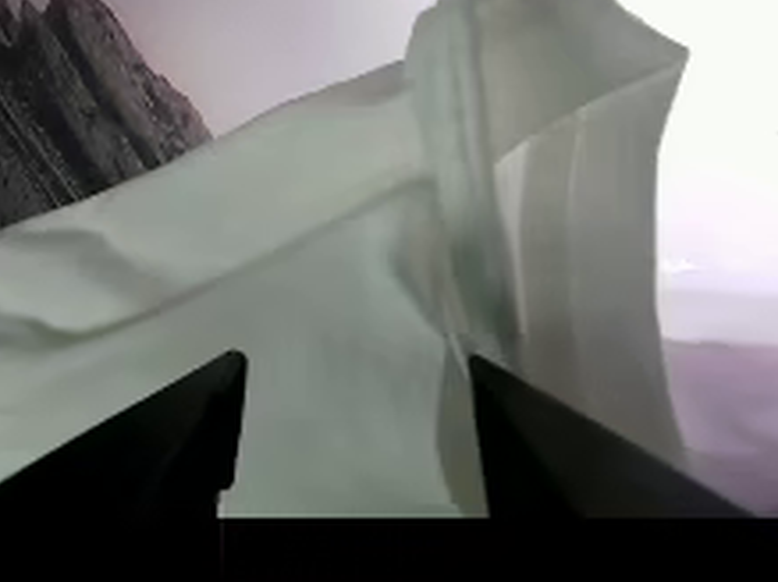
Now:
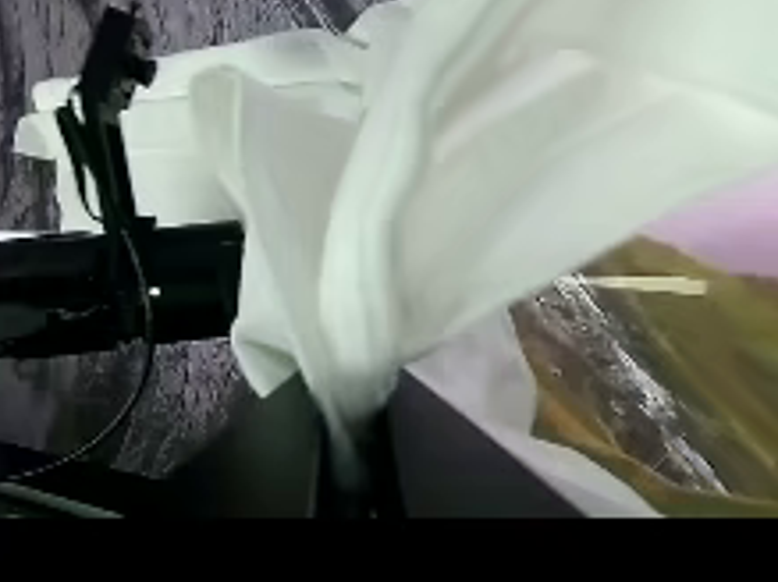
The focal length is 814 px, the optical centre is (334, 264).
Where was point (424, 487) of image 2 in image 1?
on the gripper
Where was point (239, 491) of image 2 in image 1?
on the gripper
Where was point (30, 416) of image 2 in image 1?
out of view
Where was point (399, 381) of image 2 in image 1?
on the gripper
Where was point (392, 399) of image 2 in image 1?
on the gripper
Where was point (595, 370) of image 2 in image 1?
out of view
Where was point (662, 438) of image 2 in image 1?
out of view
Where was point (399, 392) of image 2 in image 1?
on the gripper
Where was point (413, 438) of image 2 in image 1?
on the gripper
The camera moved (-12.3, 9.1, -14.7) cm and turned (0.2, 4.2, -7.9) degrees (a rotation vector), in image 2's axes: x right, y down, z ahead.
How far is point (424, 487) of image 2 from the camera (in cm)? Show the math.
Same point in image 1: it moves with the camera, so can't triangulate
Depth by eye ≈ 10.7 cm
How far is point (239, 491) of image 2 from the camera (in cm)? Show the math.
Same point in image 1: it moves with the camera, so can't triangulate
Depth by eye ≈ 10.5 cm
